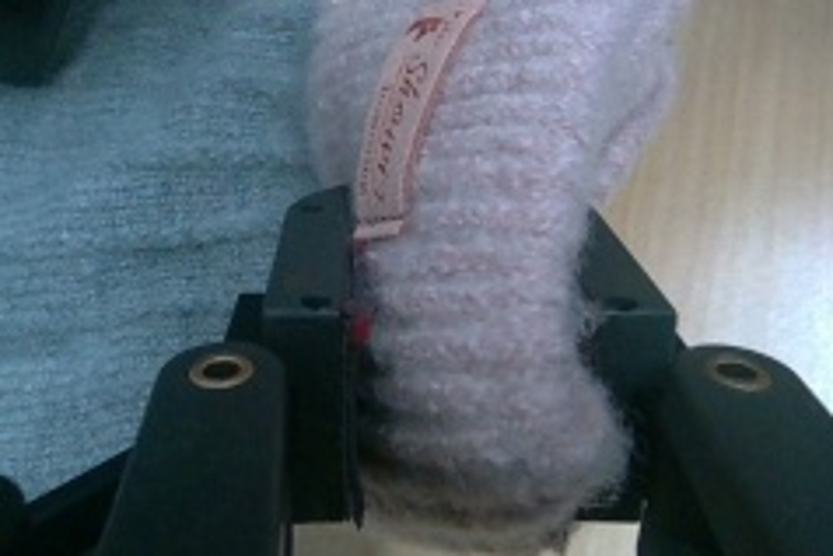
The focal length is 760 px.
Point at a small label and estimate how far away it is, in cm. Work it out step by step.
Location: (407, 96)
Endpoints: (358, 239), (448, 0)
Apparent span = sqrt((448 - 358)^2 + (239 - 0)^2) = 255 px
Physical span: about 3.2 cm
Distance = focal length * physical span / apparent span = 760 * 3.2 / 255 = 9.5 cm
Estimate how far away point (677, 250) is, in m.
0.220
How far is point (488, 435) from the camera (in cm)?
7.4
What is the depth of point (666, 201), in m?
0.228
